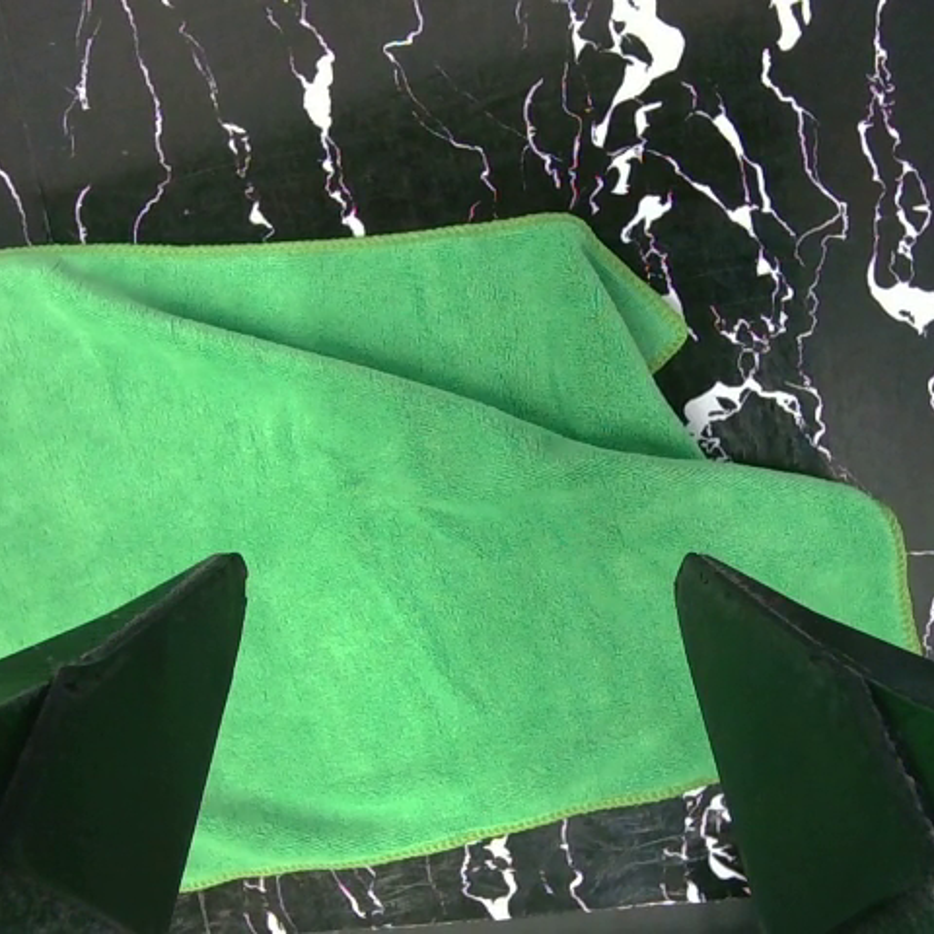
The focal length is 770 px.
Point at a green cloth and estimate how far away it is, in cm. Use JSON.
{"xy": [444, 462], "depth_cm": 31.0}
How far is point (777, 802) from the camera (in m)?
0.103
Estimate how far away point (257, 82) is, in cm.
30.0
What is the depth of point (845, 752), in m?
0.085
